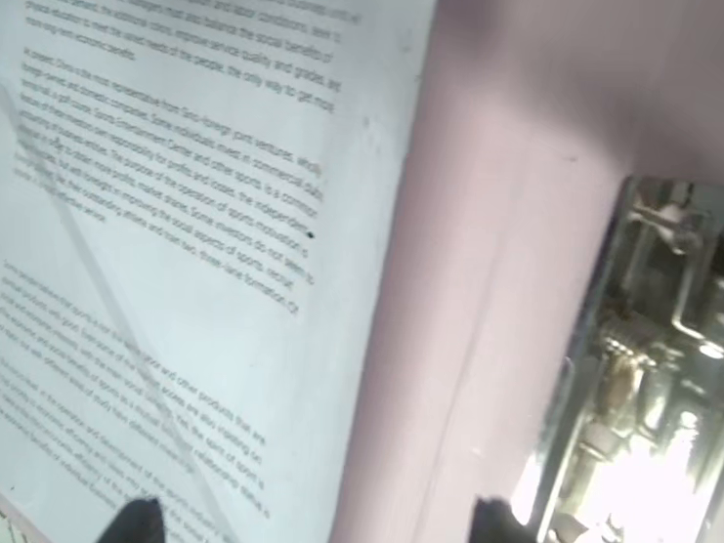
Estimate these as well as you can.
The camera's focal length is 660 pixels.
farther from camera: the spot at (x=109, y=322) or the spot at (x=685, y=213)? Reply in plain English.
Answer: Measured from the camera, the farther of the spot at (x=109, y=322) and the spot at (x=685, y=213) is the spot at (x=109, y=322).
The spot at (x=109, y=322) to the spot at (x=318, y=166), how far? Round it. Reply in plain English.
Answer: The real-world distance between the spot at (x=109, y=322) and the spot at (x=318, y=166) is approximately 0.11 metres.
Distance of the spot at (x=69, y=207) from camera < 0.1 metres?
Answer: No
